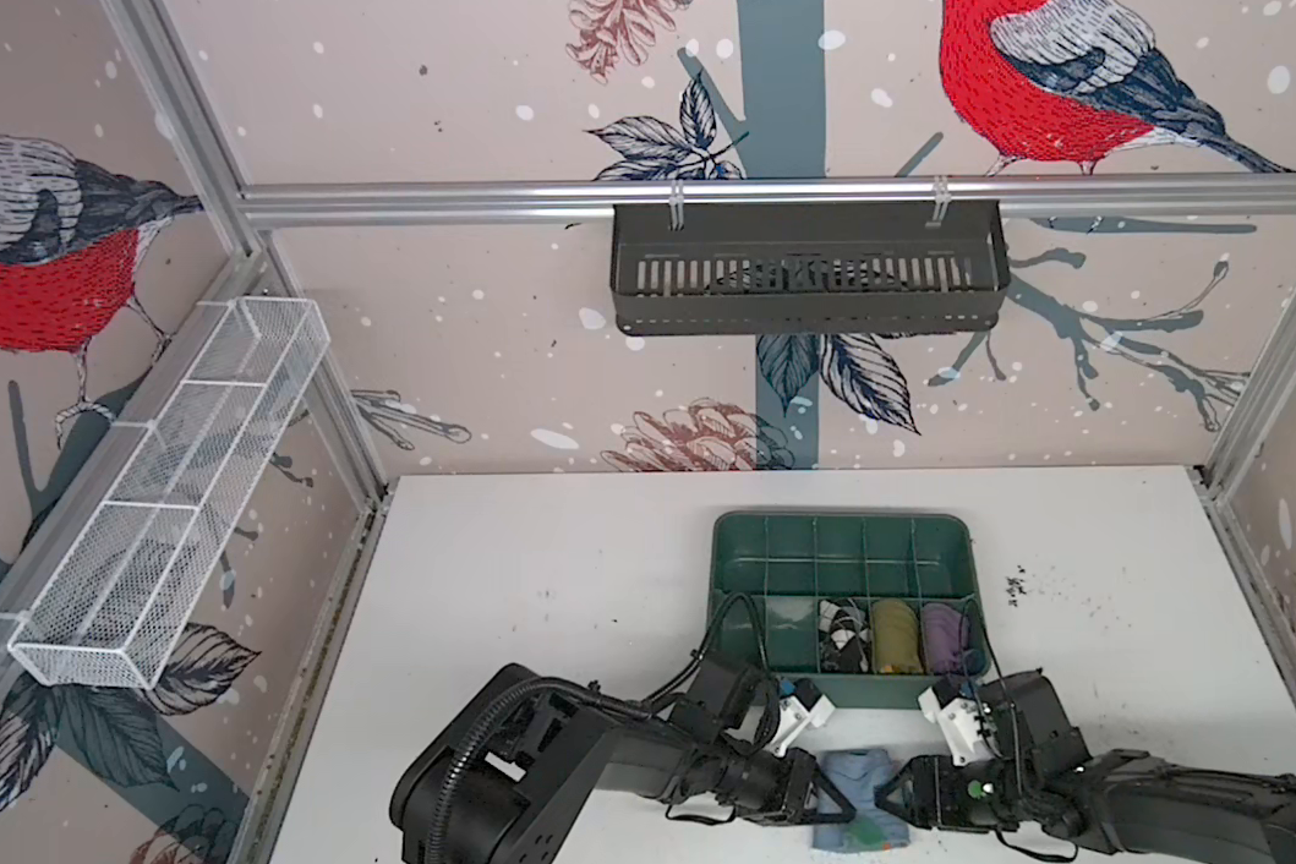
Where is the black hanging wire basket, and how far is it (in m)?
(726, 267), 1.075 m
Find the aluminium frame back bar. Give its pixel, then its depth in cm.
(1295, 198), 93.6 cm
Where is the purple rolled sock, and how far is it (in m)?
(945, 628), 0.987 m
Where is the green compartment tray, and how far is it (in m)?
(924, 558), 1.129 m
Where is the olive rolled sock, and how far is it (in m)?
(896, 638), 0.986 m
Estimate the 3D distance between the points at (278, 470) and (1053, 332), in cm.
95.6
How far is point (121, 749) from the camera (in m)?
0.80
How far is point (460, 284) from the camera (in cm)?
104.7
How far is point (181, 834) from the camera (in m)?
0.88
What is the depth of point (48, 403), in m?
0.73
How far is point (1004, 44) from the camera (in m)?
0.86
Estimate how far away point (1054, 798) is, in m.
0.70
